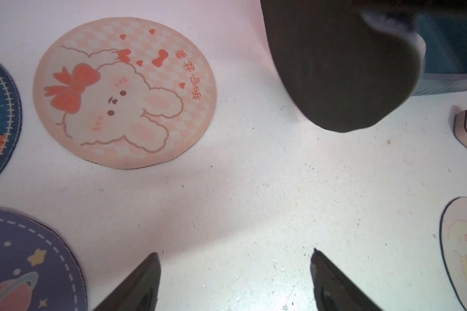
I need to point straight at the blue coaster near (x=27, y=277). How much left/right, how much up/down? (Unit: cm) Answer in a sentence.
Answer: Jog 15.6 cm to the left and 4.9 cm down.
Is the blue coaster near (x=27, y=277) still farther away than 0.99 cm along the line the tool tip is pointing? Return a boolean.
Answer: true
